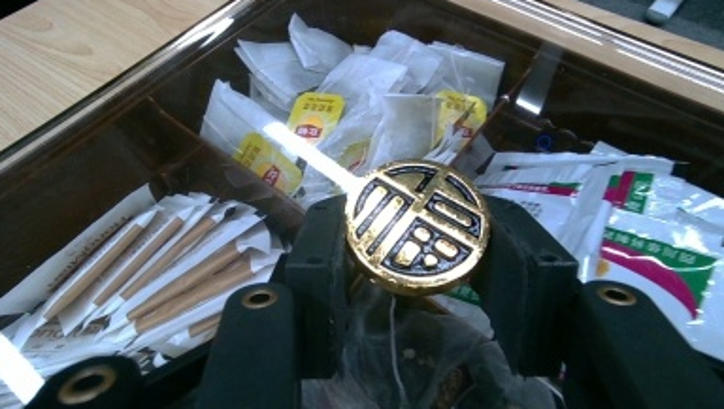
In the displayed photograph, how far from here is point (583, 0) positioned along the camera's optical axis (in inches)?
53.18

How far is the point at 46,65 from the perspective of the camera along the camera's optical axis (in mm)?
282

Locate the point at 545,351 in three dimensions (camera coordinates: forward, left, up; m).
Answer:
(0.074, -0.034, -0.027)

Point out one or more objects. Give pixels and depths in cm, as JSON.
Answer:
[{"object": "round gold knob", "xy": [417, 227], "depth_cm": 9.1}]

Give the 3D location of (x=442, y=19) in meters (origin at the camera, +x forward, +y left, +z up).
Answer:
(0.204, -0.041, 0.094)

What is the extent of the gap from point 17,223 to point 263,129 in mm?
98

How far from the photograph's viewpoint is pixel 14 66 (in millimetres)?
282

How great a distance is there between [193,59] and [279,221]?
89 millimetres

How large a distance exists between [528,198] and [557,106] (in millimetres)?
60

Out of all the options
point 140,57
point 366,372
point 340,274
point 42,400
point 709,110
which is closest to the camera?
point 42,400

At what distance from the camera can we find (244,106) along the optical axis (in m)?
0.185

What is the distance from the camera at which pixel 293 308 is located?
0.216 ft

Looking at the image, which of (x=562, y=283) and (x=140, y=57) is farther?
(x=140, y=57)

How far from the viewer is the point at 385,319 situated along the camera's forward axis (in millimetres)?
128

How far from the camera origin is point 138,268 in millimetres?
162

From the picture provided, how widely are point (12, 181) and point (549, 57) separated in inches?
8.76

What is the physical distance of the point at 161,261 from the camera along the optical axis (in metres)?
0.161

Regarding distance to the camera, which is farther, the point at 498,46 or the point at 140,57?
the point at 140,57
